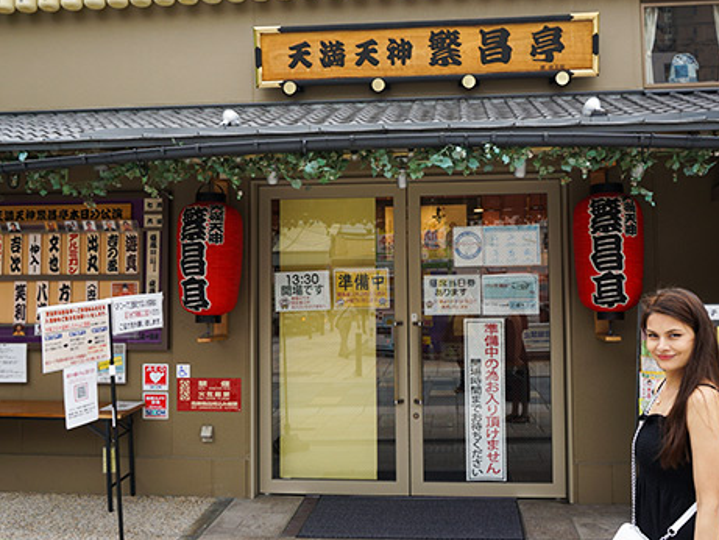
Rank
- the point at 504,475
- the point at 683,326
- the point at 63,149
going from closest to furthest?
the point at 683,326 → the point at 63,149 → the point at 504,475

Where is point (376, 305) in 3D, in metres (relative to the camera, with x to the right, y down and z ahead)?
(0.18, 0.35, 6.70)

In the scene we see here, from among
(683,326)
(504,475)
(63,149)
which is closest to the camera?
(683,326)

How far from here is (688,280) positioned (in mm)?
6252

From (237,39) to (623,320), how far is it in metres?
4.88

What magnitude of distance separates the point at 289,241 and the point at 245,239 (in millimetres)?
437

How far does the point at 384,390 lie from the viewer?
6.72 meters

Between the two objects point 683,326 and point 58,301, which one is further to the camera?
point 58,301

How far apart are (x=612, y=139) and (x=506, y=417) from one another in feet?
10.1

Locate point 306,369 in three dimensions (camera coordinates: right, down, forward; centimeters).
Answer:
(-53, 100, 684)

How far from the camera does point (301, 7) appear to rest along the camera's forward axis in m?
6.97

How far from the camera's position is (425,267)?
6.62m

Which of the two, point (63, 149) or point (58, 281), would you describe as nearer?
point (63, 149)

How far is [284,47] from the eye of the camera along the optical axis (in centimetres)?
690

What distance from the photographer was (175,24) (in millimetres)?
7172

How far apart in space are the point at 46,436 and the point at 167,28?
4.45 m

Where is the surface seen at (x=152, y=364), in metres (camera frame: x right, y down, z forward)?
(-2.10, 0.95, 6.88)

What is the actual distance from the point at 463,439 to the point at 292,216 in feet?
9.24

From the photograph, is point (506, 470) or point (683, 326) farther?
point (506, 470)

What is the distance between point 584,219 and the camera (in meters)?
5.76

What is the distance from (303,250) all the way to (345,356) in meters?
1.16

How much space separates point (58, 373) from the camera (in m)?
7.08

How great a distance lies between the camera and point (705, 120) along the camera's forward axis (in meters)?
4.66
